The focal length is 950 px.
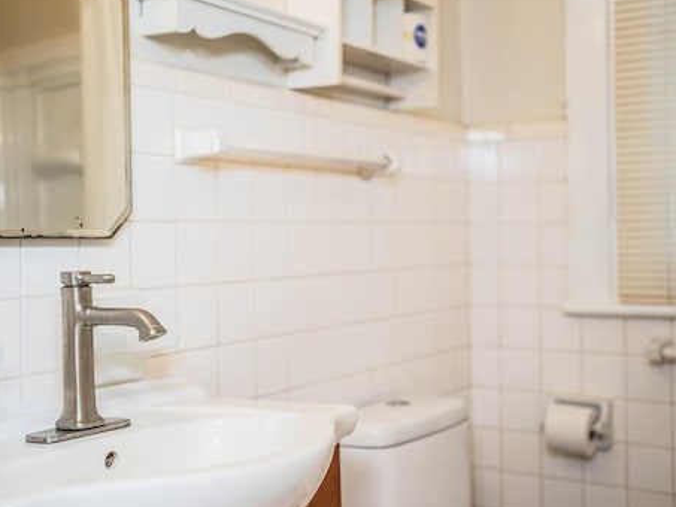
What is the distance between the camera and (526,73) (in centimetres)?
270

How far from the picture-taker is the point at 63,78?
4.95 ft

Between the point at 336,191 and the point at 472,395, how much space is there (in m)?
0.92

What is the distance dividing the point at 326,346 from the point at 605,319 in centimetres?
87

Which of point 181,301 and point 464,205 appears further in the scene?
point 464,205

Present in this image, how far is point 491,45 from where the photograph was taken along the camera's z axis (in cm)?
276

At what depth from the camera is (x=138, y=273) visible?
5.32ft

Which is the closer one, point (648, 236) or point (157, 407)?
point (157, 407)

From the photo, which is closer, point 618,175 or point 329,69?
point 329,69

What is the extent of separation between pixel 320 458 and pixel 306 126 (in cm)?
105

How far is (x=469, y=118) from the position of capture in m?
2.79

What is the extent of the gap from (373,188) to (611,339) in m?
0.79

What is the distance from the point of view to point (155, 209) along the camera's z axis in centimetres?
166

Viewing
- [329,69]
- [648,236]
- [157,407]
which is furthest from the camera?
[648,236]

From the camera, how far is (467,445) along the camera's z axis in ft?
7.57

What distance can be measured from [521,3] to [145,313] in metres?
1.77

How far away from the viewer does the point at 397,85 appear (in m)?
2.41

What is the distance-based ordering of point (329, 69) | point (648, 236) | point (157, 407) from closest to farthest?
point (157, 407)
point (329, 69)
point (648, 236)

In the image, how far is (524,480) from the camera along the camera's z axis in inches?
107

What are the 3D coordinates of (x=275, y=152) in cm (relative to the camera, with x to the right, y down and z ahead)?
(-12, -20, 183)

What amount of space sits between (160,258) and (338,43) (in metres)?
0.62

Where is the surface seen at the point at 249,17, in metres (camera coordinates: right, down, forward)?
(-0.17, -0.45, 1.77)

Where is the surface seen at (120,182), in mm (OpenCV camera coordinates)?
(-368, -120, 1583)
